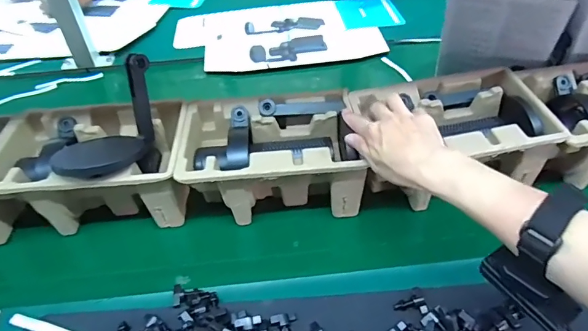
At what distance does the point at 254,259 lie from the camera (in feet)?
1.794

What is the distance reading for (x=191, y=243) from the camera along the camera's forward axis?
0.566 m

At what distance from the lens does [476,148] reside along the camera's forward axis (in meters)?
0.471

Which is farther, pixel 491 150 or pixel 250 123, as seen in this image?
pixel 250 123

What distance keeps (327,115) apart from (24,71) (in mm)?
646

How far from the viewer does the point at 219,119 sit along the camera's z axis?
548 millimetres

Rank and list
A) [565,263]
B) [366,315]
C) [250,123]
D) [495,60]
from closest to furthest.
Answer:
1. [565,263]
2. [366,315]
3. [250,123]
4. [495,60]

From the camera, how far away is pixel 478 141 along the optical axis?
476 millimetres

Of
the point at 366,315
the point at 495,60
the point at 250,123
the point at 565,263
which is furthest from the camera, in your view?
the point at 495,60

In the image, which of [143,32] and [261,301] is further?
[143,32]

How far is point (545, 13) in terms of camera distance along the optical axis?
515 mm

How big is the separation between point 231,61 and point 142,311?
1.607 feet

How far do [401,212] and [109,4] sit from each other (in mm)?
839

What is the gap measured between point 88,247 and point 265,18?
0.604 metres

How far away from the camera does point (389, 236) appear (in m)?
0.566

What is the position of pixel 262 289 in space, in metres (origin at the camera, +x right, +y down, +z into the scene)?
(-0.035, 0.135, 0.471)

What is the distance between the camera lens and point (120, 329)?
1.434 ft

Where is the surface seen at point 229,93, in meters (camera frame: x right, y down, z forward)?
(-0.118, -0.131, 0.747)

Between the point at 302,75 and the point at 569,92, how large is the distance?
422 millimetres

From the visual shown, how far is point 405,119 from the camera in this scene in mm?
433

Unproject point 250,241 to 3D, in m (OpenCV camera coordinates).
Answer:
(-0.057, 0.098, 0.552)

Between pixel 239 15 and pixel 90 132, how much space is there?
1.774 ft
